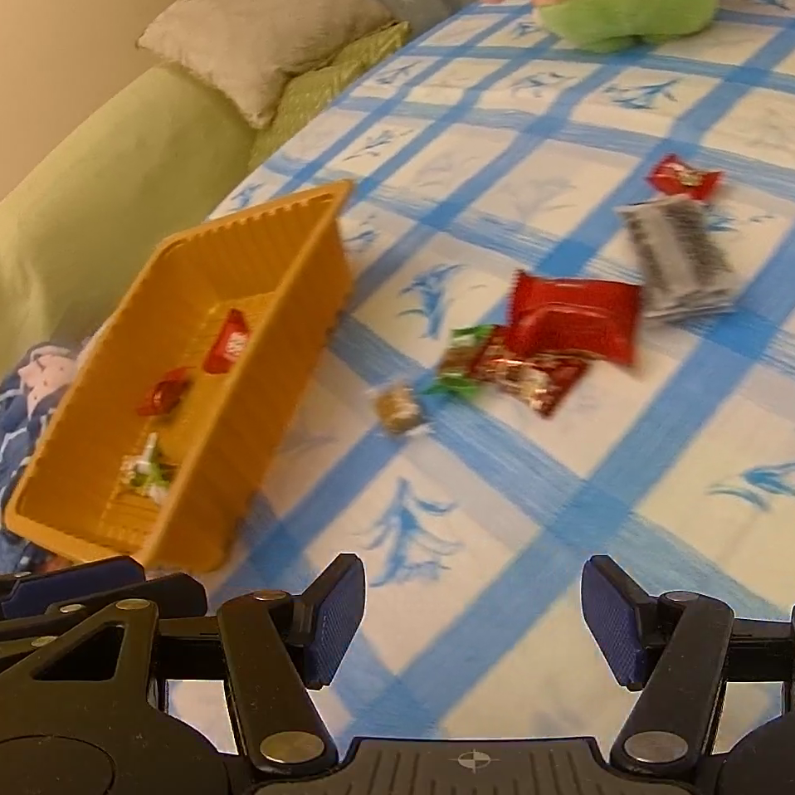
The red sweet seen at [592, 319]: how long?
2.3 inches
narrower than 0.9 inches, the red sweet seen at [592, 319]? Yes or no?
No
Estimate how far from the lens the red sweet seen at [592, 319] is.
10.7 inches
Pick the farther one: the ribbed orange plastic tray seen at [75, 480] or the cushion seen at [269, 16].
The cushion
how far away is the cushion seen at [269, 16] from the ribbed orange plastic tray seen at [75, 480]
45.7 inches
